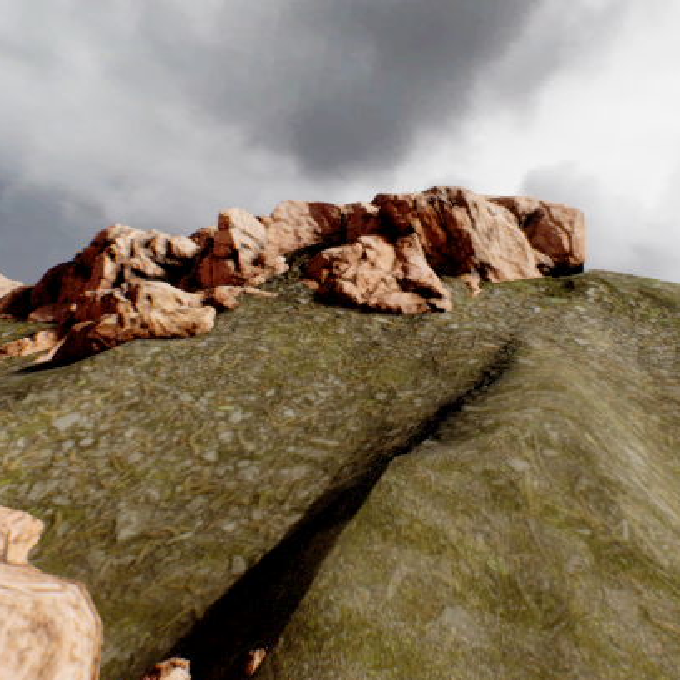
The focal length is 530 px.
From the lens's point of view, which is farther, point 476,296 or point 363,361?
point 476,296

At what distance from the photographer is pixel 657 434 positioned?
1099 inches

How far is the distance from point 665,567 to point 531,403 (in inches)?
364

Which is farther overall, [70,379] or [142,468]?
[70,379]

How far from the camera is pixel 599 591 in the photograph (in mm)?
14014

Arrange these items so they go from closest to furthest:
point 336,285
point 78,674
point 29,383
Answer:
point 78,674 < point 29,383 < point 336,285

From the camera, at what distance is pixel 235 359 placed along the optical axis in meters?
38.8

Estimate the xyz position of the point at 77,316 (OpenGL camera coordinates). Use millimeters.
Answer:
(-23425, 2420, -50848)

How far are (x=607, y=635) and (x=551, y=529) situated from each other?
10.7 feet

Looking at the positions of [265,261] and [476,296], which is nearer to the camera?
[476,296]

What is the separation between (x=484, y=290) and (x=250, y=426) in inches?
1206

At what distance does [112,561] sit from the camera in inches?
872

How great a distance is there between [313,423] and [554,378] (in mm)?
13489

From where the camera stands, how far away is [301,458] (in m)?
27.6

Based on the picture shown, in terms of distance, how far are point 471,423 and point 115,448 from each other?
18.7 metres

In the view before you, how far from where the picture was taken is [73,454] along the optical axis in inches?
1145

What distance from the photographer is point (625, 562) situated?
1500cm

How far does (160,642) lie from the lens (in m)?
17.0

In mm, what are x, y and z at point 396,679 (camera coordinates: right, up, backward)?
(1214, -6737, -11495)

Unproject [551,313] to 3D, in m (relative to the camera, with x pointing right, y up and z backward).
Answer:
(19.56, 2.51, -47.35)

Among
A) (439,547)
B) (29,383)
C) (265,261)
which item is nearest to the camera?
(439,547)

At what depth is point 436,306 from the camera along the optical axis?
47915 millimetres

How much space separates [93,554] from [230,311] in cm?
2712
